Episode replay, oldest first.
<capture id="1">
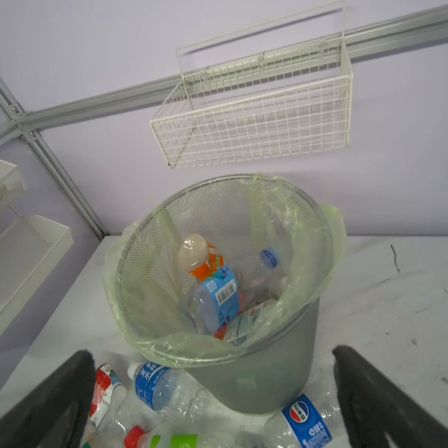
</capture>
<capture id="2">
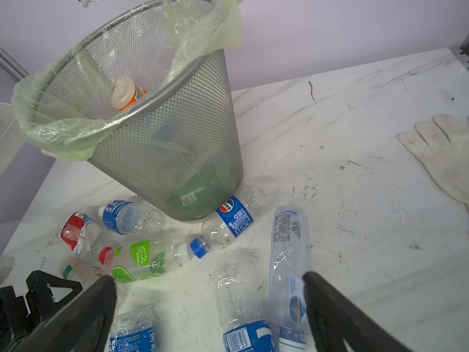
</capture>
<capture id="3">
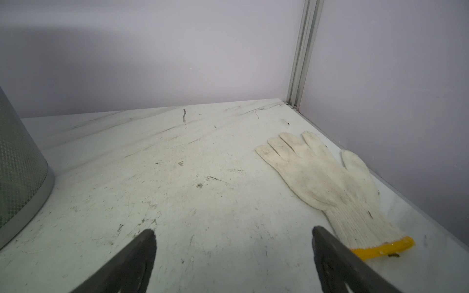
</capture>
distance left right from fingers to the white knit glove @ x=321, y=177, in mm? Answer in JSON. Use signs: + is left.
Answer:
{"left_mm": -131}
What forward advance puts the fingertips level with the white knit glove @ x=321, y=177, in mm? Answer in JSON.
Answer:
{"answer_mm": 125}
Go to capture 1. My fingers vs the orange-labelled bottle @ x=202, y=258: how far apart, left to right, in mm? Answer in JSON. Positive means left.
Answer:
{"left_mm": 10}
